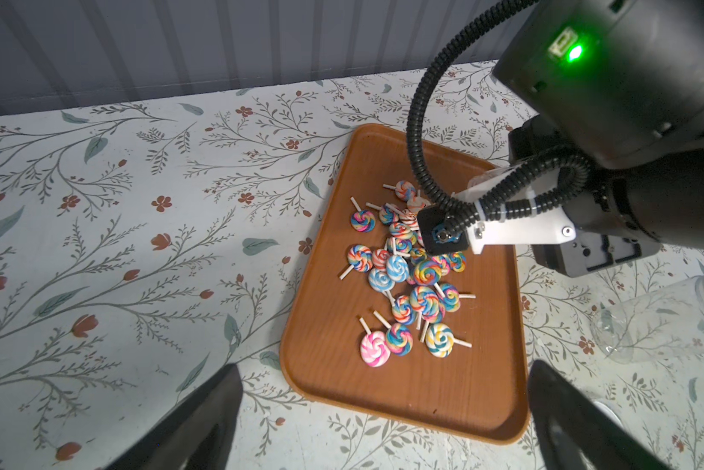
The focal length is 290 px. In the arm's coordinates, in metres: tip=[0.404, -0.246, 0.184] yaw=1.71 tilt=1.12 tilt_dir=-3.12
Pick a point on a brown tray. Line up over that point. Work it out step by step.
Brown tray: pixel (460, 393)
Where the gripper would land: (331, 413)
Error right in the image ≈ 0.111 m
Error up in the image ≈ 0.015 m
Image right, in the arm's axes = (cos(yaw), sin(yaw)) = (cos(1.71), sin(1.71)) = (-0.139, 0.990)
Image up, in the arm's axes = (-sin(yaw), cos(yaw)) = (-0.990, -0.139)
Move = error right × image right + error up × image up = 0.111 × (-0.139, 0.990) + 0.015 × (-0.990, -0.139) = (-0.030, 0.108) m
New position = tip + move = (0.404, -0.246) + (-0.030, 0.108) = (0.374, -0.138) m
Distance to move = √((-0.030)² + 0.108²) = 0.112 m
Lined up to begin with (within 0.02 m)? 0.112 ≥ 0.02, so no
